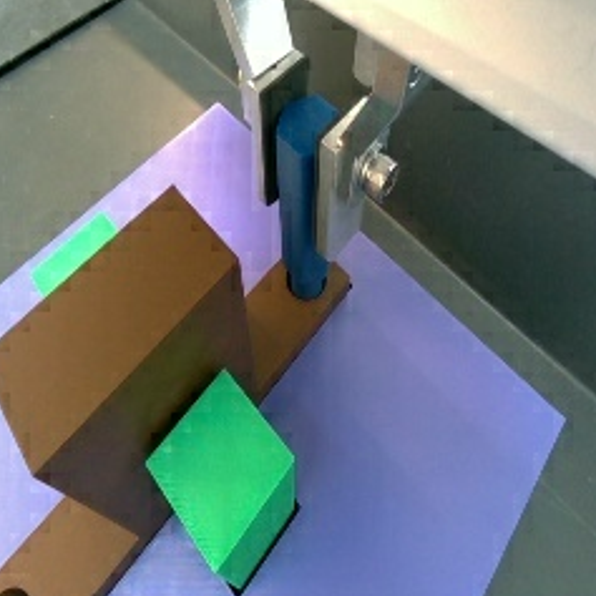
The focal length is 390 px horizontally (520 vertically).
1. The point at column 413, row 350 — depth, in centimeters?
Approx. 18.2 centimeters
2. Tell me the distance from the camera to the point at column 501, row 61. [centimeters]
Approx. 6.1 centimeters
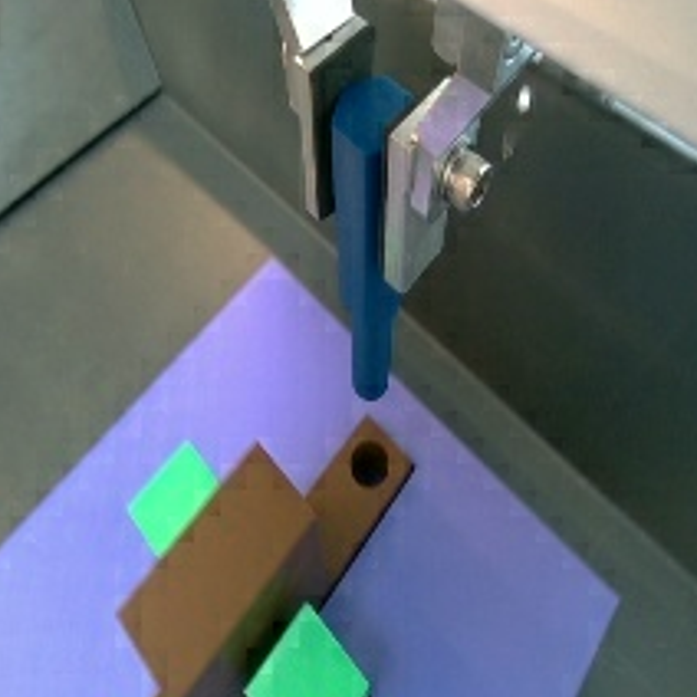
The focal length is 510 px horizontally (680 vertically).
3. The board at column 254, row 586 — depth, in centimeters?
Approx. 16.3 centimeters
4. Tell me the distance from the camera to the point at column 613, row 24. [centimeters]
Approx. 6.0 centimeters
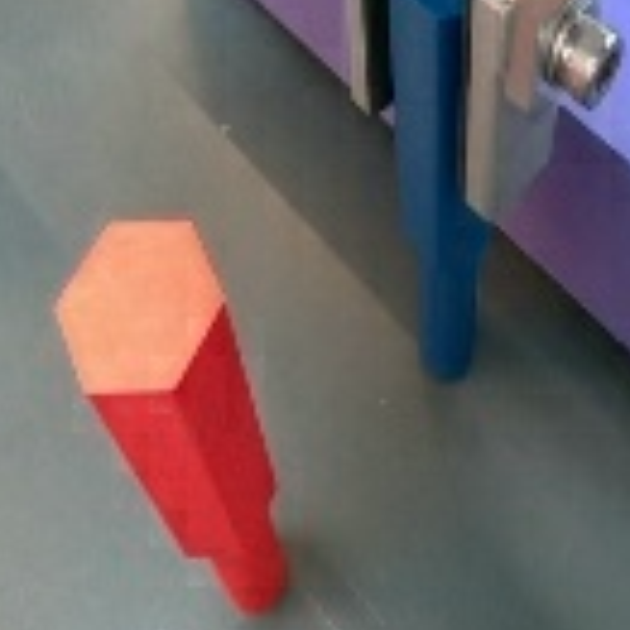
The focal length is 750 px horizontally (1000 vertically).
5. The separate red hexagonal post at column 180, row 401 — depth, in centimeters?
Approx. 10.1 centimeters
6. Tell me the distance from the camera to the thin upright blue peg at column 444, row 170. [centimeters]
Approx. 14.9 centimeters
